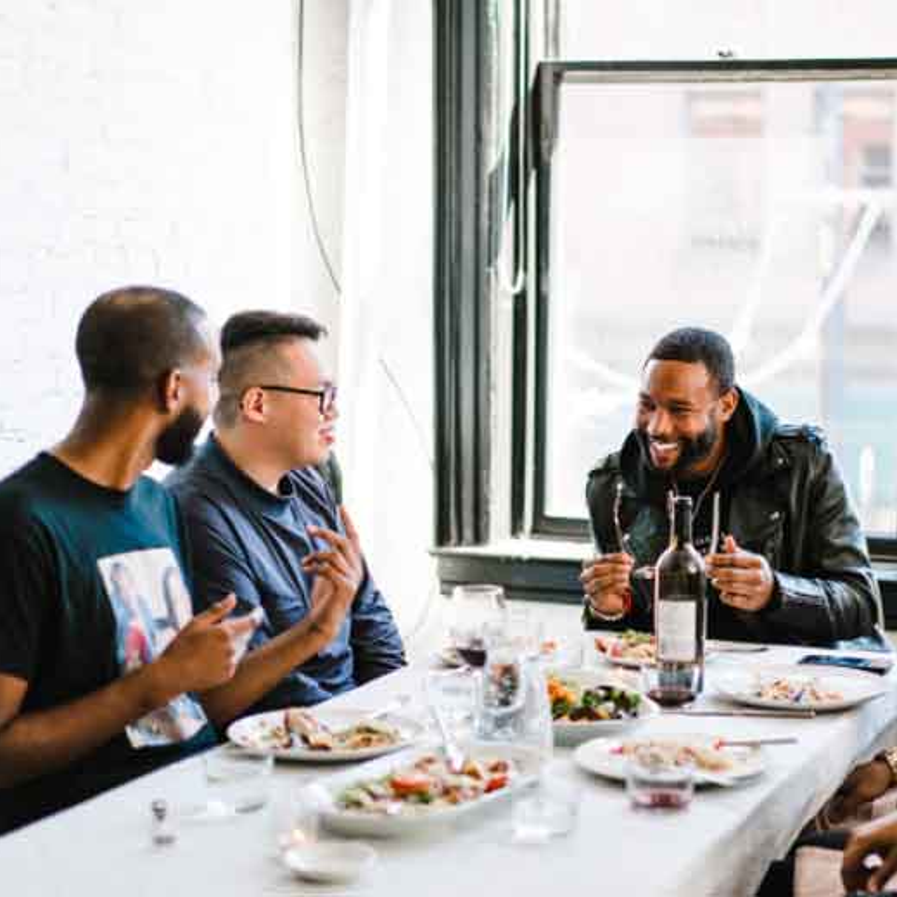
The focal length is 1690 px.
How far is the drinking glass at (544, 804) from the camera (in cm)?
187.0
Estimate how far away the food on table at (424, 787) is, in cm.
193.3
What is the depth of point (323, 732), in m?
2.201
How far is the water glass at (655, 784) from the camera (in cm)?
196.6
